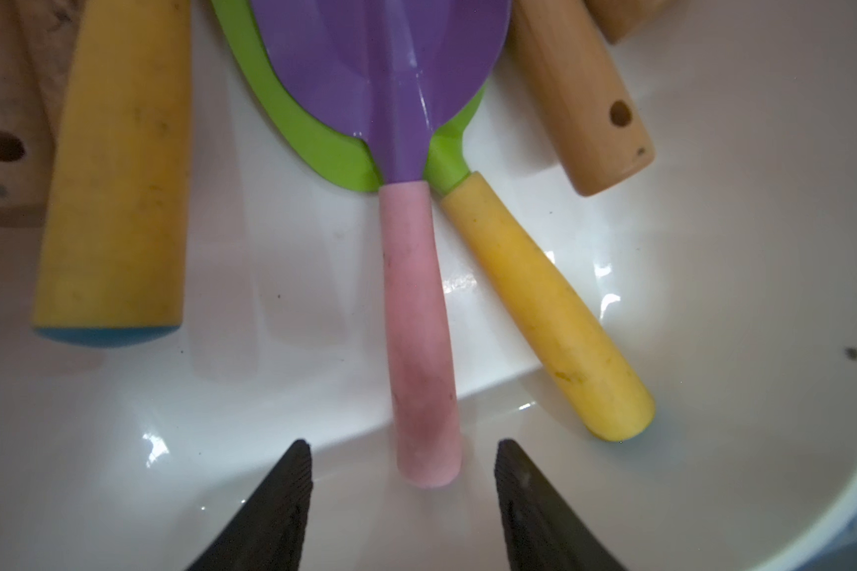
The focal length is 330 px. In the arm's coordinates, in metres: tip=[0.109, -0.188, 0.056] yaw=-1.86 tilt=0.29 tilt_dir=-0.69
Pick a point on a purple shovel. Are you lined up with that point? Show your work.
Purple shovel: pixel (378, 58)
Spot straight below the gripper: (395, 418)
Offset right in the picture ≈ -0.003 m
Offset up in the picture ≈ 0.106 m
Picture right, in the arm's axes = (cos(yaw), sin(yaw)) = (cos(-1.86), sin(-1.86)) = (-0.285, -0.958)
Picture up, in the arm's axes = (-sin(yaw), cos(yaw)) = (0.958, -0.285)
Move = offset right · picture right + offset up · picture up = -0.003 · (-0.285, -0.958) + 0.106 · (0.958, -0.285) = (0.102, -0.027) m
New position = tip + move = (0.109, -0.188) + (0.102, -0.027) = (0.211, -0.215) m
Length of the move = √(0.102² + (-0.027)²) = 0.106 m
Lined up (within 0.02 m)? 0.106 ≥ 0.02, so no
